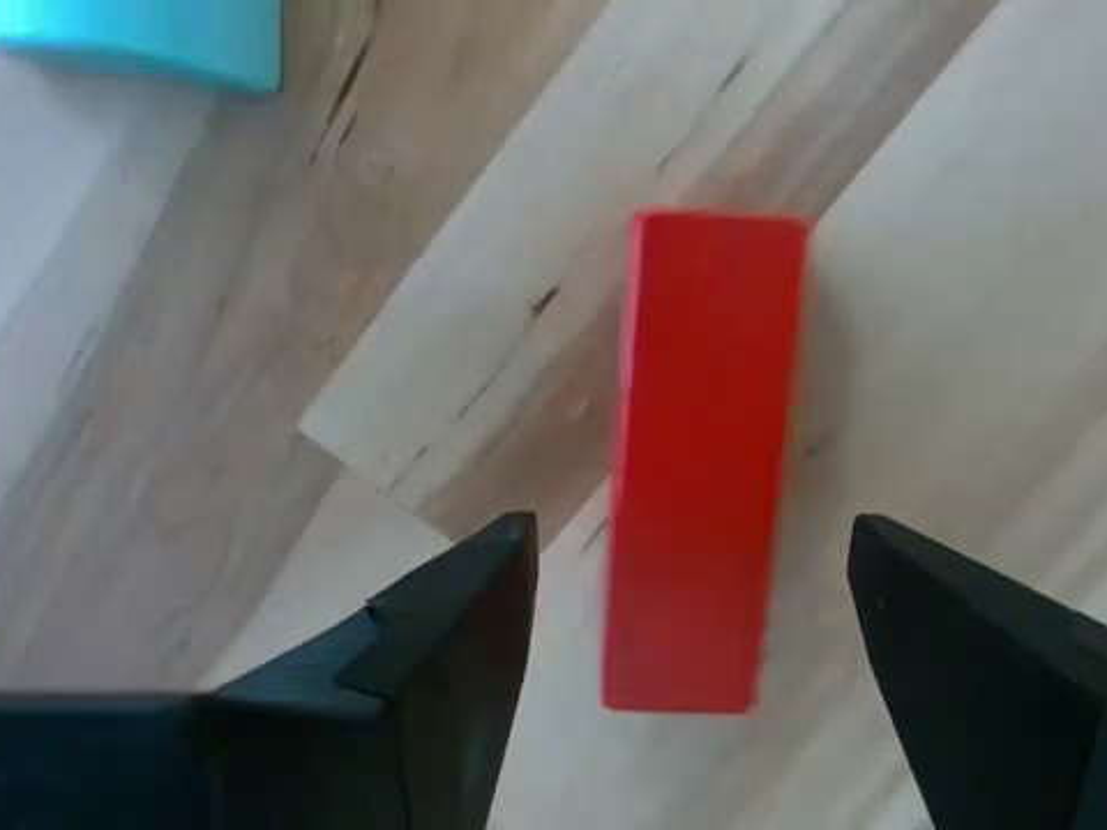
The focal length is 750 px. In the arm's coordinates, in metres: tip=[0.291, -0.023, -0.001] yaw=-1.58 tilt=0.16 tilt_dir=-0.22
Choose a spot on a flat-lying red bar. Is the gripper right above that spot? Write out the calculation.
Flat-lying red bar: pixel (704, 450)
Spot straight below the gripper: (708, 552)
Offset right in the image ~ 0.000 m
Offset up in the image ~ 0.016 m
Image right, in the arm's axes = (cos(yaw), sin(yaw)) = (cos(-1.58), sin(-1.58)) = (-0.009, -1.000)
Image up, in the arm's axes = (-sin(yaw), cos(yaw)) = (1.000, -0.009)
Move = offset right * image right + offset up * image up = 0.000 * (-0.009, -1.000) + 0.016 * (1.000, -0.009) = (0.016, 0.000) m
Target = tip + move = (0.291, -0.023) + (0.016, 0.000) = (0.307, -0.023) m
Distance to move = sqrt(0.016**2 + 0.000**2) = 0.016 m
Lined up (within 0.02 m)? 0.016 < 0.02, so yes
